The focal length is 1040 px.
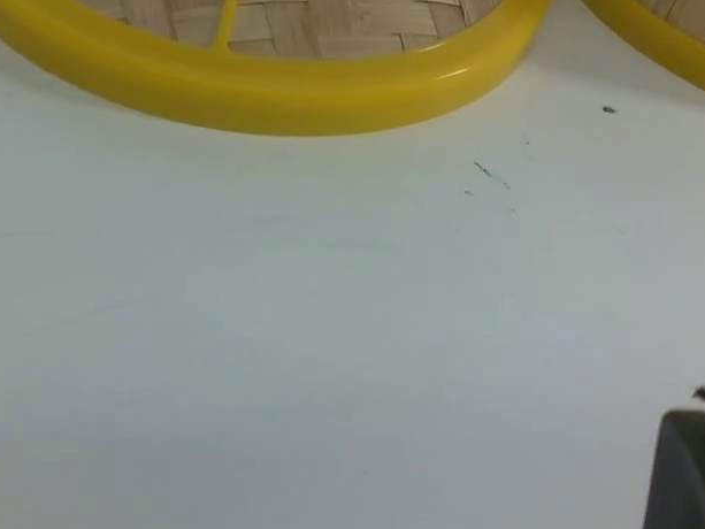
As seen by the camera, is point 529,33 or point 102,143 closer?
point 102,143

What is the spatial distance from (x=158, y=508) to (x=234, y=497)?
0.65 inches

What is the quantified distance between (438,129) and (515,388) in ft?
0.332

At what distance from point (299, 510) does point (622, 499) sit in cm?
7.6

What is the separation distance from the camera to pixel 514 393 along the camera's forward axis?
0.263m

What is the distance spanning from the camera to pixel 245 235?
0.933ft

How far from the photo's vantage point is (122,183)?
0.290m

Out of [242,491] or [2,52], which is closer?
[242,491]

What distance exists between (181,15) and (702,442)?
24.0 centimetres

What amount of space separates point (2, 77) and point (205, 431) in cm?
14.1

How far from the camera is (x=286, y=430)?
24.3 centimetres

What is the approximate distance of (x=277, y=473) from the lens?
0.235 metres

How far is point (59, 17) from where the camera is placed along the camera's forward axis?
30.7 centimetres

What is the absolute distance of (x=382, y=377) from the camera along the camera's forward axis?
0.259 m

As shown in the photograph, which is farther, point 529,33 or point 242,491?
point 529,33

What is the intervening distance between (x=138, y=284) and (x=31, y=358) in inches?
1.35

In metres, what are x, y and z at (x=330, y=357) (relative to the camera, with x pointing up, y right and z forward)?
(-0.023, -0.006, 0.261)

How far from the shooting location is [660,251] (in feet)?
1.018

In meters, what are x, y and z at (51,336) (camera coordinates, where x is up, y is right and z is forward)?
(-0.017, -0.073, 0.250)

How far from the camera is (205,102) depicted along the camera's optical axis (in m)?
0.305

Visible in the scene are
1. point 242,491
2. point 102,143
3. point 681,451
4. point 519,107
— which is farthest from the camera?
point 519,107

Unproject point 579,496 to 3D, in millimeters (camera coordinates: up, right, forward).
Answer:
(-54, 52, 246)

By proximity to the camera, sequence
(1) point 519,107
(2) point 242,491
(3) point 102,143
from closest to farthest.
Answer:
(2) point 242,491
(3) point 102,143
(1) point 519,107
